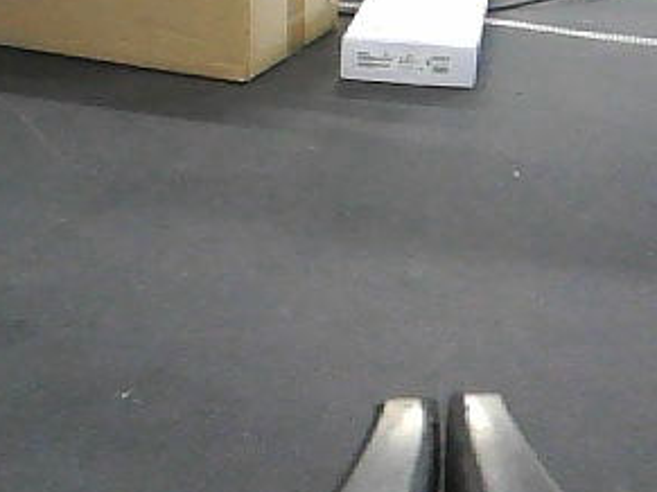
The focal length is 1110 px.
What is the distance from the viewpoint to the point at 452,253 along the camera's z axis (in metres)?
0.788

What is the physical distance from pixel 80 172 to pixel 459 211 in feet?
0.999

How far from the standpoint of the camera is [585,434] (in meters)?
0.592

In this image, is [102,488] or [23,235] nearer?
[102,488]

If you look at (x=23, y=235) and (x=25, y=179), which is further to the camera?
(x=25, y=179)

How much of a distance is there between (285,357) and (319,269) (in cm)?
11.3

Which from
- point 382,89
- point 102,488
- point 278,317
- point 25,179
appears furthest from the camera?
point 382,89

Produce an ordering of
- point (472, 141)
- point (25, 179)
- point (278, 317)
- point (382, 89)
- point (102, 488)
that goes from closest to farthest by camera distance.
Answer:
1. point (102, 488)
2. point (278, 317)
3. point (25, 179)
4. point (472, 141)
5. point (382, 89)

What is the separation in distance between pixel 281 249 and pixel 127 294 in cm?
11.4

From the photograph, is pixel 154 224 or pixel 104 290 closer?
pixel 104 290

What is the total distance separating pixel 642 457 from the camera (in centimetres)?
57.4

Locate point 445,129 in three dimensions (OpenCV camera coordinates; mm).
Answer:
(107, -107, 1012)

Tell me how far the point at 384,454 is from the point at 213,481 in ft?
1.534

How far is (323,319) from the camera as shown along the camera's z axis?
70.2 centimetres

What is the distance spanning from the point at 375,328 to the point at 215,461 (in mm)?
156

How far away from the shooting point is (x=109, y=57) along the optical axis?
1.159 m

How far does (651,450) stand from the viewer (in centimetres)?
58.0

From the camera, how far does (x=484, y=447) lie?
4.13 inches

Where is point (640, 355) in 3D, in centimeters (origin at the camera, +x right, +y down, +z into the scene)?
(18.8, 6.7, 66.5)

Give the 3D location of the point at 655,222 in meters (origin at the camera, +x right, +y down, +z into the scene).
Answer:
(0.251, -0.018, 0.838)

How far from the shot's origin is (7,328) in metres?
0.691

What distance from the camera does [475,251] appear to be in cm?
78.8

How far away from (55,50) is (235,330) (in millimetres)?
597
